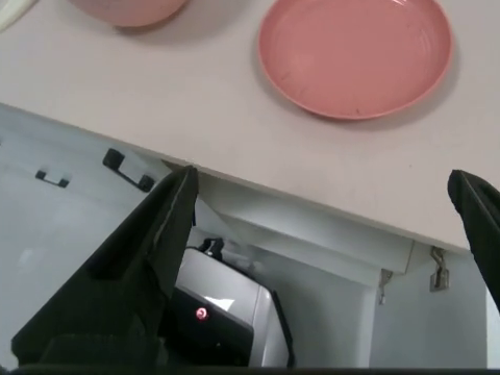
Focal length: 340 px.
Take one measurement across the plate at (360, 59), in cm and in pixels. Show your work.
True size: about 17.2 cm
Edges: (258, 59), (450, 59)
Apparent size = 450 - 258 = 192 px
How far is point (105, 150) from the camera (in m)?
0.442
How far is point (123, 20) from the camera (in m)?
0.329
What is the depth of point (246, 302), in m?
1.009
